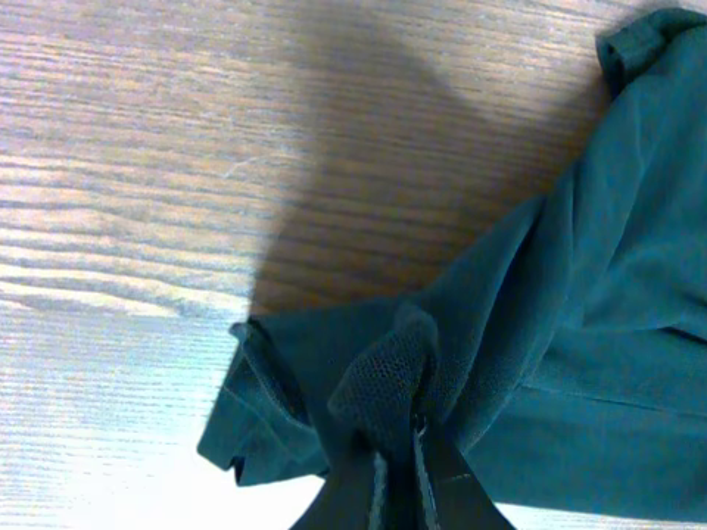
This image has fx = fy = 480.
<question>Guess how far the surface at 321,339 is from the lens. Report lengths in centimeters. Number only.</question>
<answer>26.4</answer>
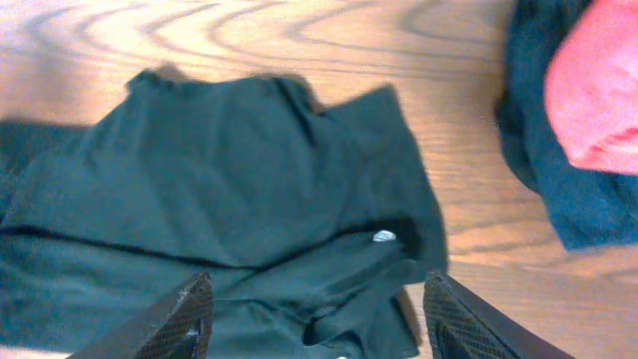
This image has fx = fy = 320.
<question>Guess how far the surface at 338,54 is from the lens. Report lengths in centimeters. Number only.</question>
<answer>37.6</answer>
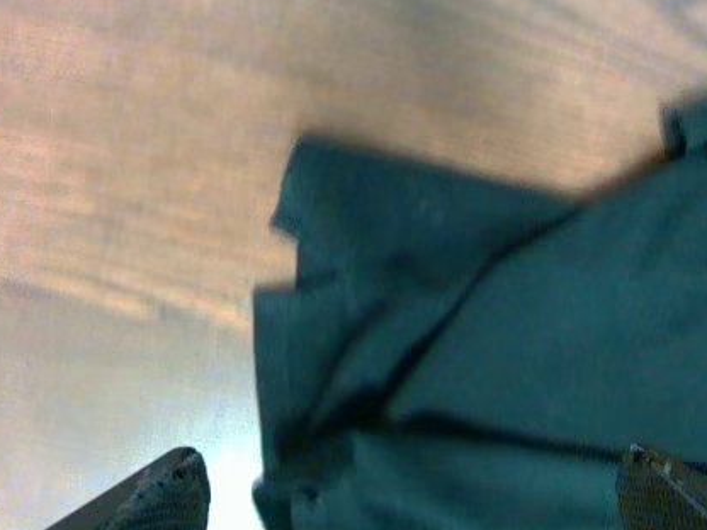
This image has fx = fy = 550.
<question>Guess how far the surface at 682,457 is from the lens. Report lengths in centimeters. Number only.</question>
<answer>29.4</answer>
